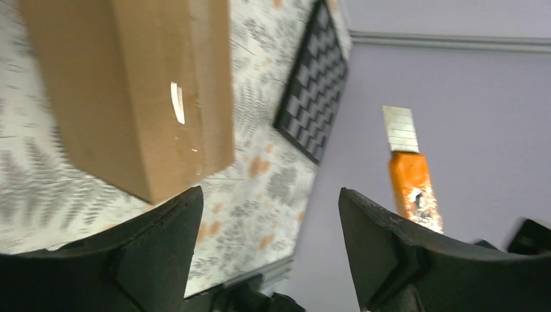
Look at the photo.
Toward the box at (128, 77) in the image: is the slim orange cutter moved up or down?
Up

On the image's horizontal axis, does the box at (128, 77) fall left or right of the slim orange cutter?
Left

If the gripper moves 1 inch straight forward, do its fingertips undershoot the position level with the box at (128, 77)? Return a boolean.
True

